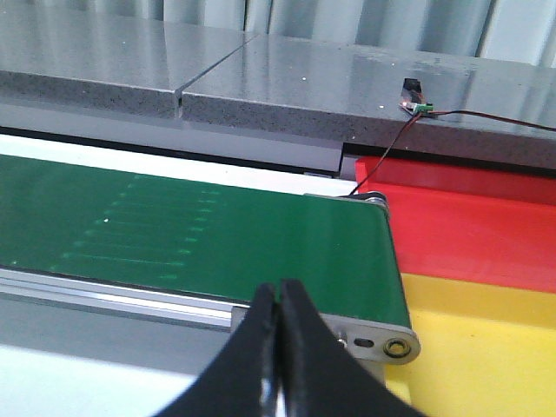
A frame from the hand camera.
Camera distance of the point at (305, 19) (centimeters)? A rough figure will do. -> 112
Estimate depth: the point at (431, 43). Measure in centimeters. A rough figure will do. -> 112
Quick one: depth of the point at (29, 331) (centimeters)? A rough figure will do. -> 31
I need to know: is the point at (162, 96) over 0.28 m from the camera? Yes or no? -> Yes.
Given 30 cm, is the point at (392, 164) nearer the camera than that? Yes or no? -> No.
